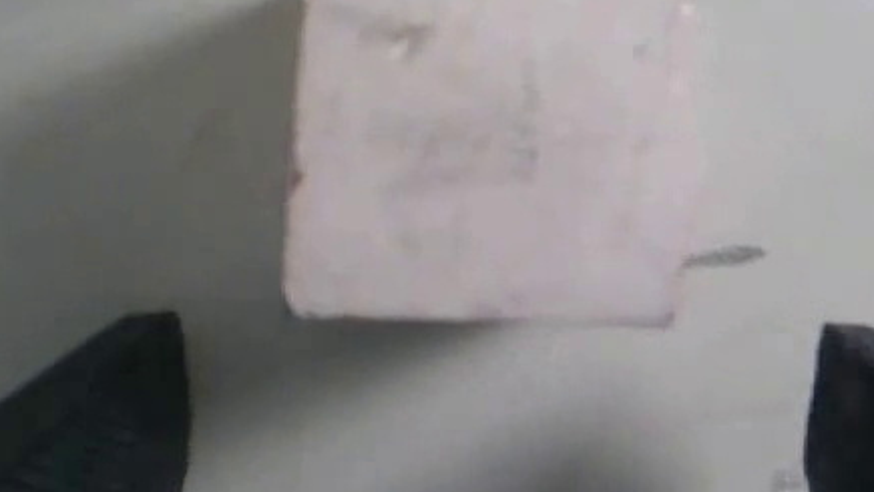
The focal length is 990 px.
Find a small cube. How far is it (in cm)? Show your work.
Location: (497, 151)
Opposite edges: (295, 108), (696, 139)
Span in the image = sqrt((696 - 295)^2 + (139 - 108)^2) = 402 px
Actual span: about 3.9 cm
Distance = focal length * actual span / span in the image = 990 * 3.9 / 402 = 9.6 cm
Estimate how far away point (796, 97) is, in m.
0.140
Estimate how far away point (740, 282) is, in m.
0.138
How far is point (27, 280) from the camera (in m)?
0.125
